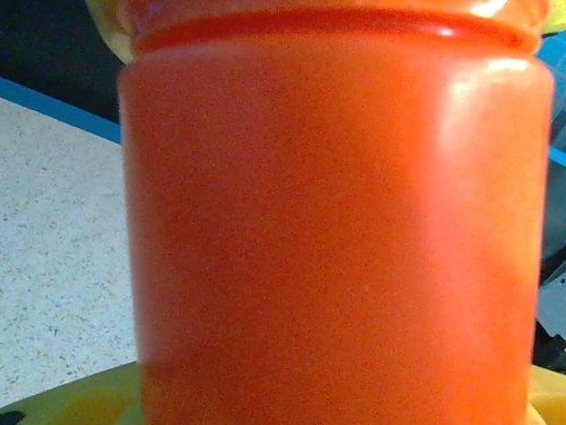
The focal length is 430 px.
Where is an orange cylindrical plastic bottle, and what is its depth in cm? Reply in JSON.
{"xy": [336, 106], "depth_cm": 4.2}
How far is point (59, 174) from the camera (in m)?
0.510
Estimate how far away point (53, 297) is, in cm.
38.4
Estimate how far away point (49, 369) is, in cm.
33.4
